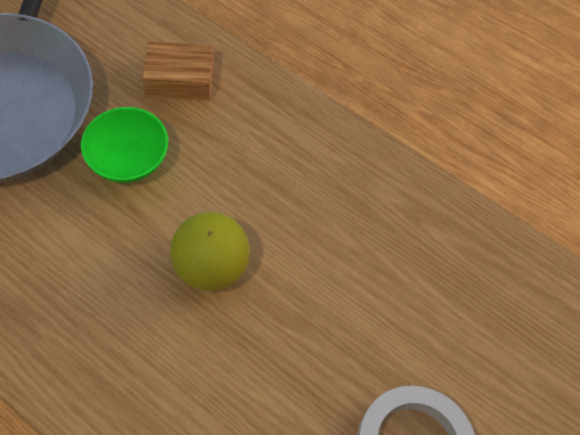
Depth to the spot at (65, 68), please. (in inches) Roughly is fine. 37 inches
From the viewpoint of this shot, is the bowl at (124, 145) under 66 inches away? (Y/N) Y
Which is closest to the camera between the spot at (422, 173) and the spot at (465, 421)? The spot at (465, 421)
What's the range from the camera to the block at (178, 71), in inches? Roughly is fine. 36 inches
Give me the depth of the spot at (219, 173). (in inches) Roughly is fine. 36 inches
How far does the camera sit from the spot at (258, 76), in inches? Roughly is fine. 38 inches
